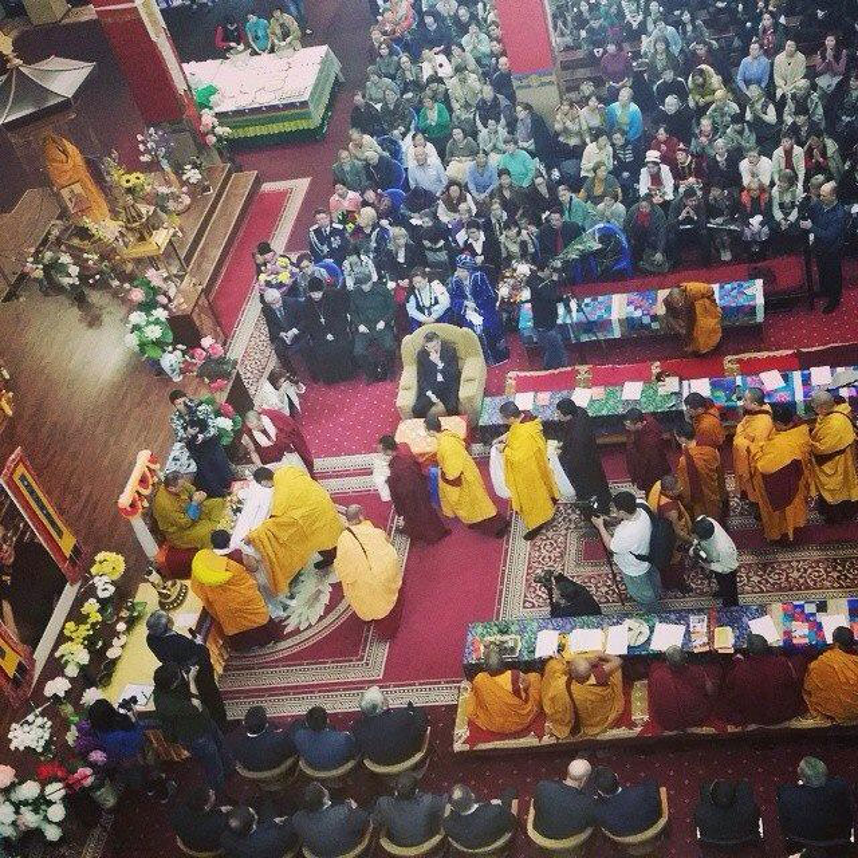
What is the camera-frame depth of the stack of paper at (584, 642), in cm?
880.1
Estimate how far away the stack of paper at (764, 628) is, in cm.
850.8
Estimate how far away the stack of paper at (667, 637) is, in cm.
861.7
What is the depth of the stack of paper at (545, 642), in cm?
890.6
